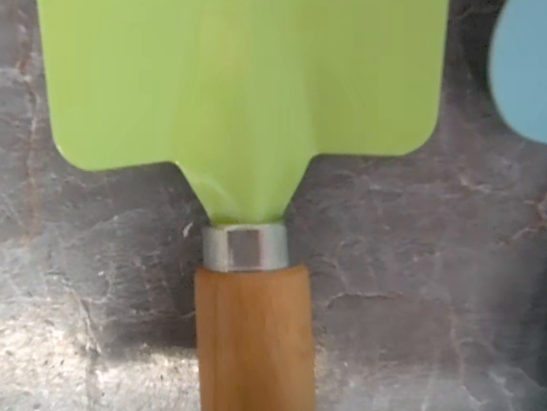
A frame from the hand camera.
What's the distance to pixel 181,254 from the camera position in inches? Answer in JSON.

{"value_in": 4.5}

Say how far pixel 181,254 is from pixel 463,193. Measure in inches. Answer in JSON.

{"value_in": 2.4}

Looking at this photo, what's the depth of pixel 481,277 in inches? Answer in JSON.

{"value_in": 4.9}

